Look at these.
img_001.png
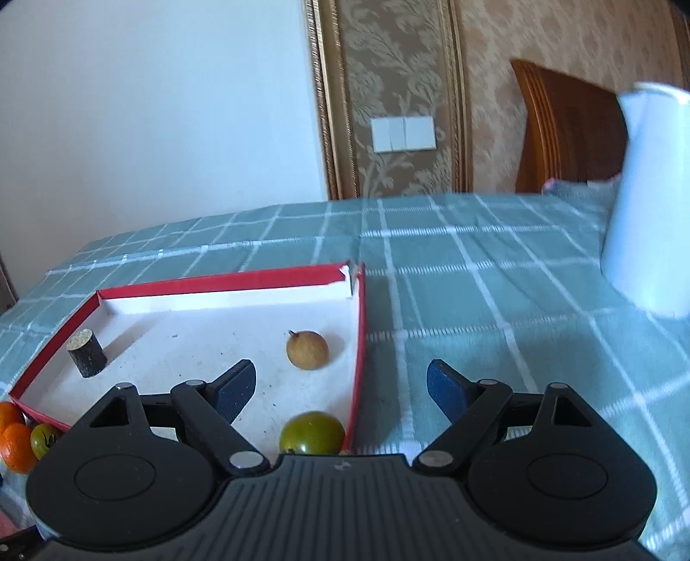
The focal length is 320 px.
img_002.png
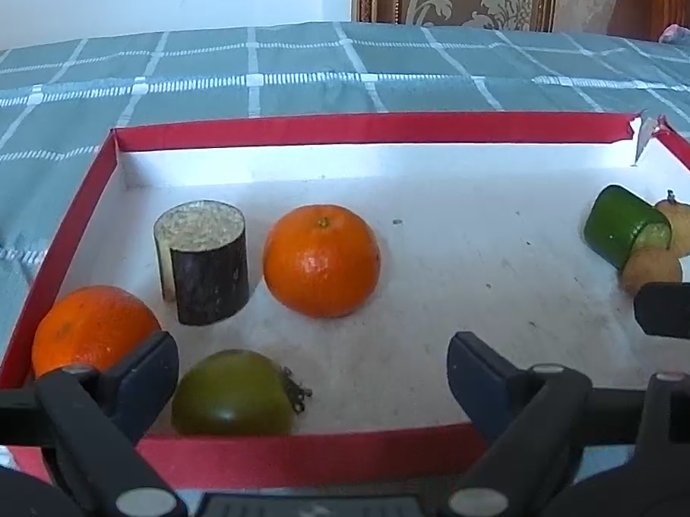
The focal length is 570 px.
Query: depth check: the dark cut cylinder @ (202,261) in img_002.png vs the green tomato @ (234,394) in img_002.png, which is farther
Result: The dark cut cylinder.
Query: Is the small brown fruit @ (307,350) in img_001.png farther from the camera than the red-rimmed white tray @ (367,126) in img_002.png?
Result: No.
